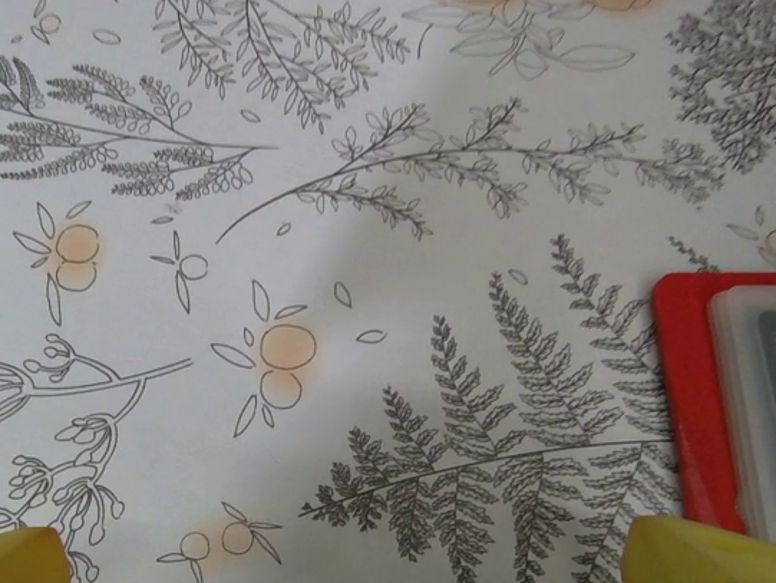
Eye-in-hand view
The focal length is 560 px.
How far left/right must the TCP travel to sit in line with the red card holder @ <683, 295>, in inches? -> right 3.2 in
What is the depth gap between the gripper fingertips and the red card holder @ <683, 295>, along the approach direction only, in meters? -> about 0.055 m
